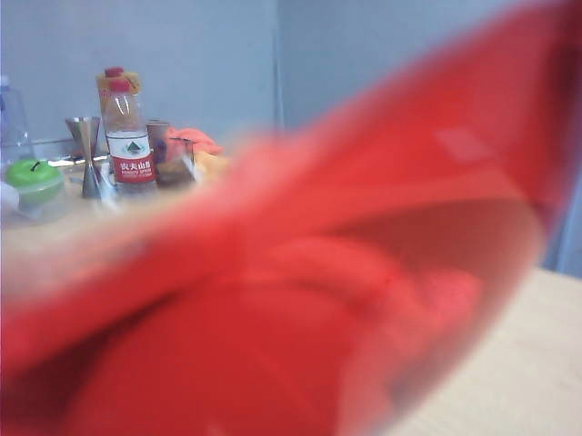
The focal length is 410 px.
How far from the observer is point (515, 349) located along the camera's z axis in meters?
0.402

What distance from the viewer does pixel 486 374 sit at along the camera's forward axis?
370 mm

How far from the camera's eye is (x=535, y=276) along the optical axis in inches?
21.46

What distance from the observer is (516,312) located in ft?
1.524

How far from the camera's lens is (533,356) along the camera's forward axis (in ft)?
1.283

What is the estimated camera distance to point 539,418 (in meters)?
0.320

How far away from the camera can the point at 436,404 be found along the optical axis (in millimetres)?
339

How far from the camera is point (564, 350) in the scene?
39.9 cm

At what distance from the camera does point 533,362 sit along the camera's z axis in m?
0.383
